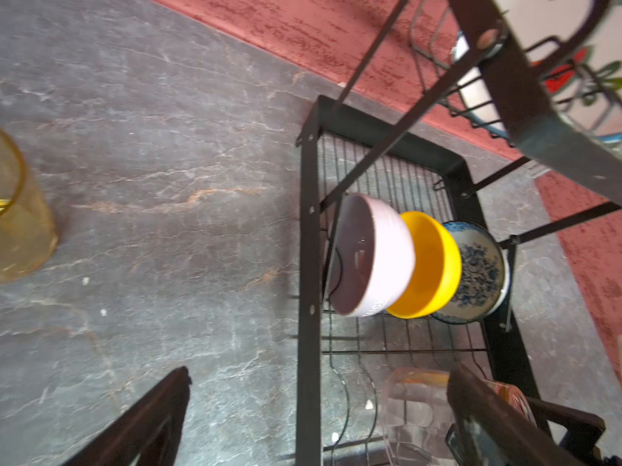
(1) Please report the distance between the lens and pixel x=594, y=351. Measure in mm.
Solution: Somewhere near 506 mm.
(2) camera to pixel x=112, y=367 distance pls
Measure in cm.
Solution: It's 21.0 cm away.
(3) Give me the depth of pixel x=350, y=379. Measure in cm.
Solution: That's 28.2 cm.
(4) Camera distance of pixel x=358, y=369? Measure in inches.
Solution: That's 11.4 in.
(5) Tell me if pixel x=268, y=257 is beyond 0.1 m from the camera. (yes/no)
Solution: Yes
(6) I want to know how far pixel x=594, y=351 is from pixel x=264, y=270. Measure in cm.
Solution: approx 68.0 cm
